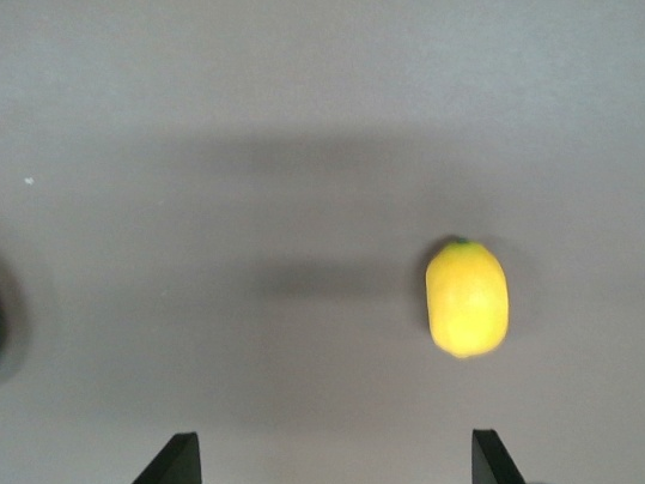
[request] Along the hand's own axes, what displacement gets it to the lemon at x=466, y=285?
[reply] Right by 8.1 cm, up by 3.0 cm, forward by 16.2 cm
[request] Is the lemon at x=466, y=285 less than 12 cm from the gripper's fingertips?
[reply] No
